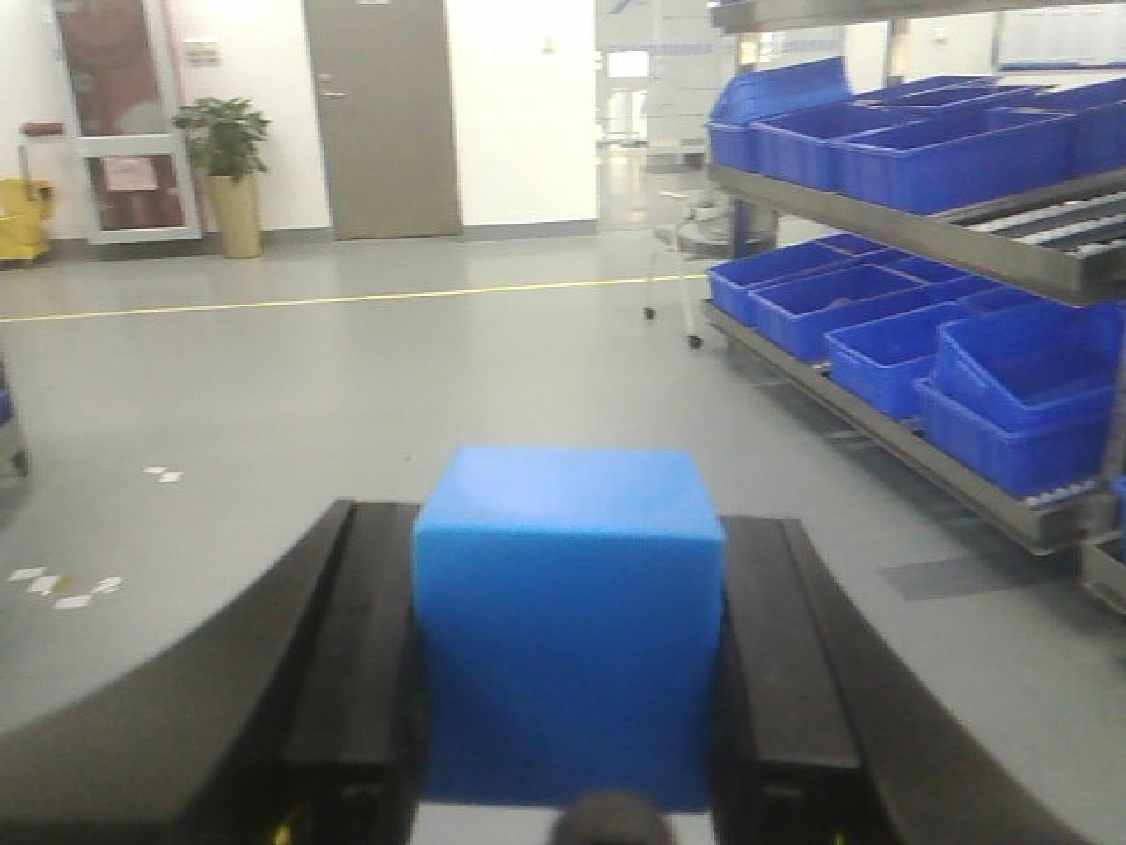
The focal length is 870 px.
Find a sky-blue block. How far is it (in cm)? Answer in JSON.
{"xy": [569, 564], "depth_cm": 9.0}
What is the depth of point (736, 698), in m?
0.08
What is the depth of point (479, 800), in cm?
10.3
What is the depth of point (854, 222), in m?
2.31
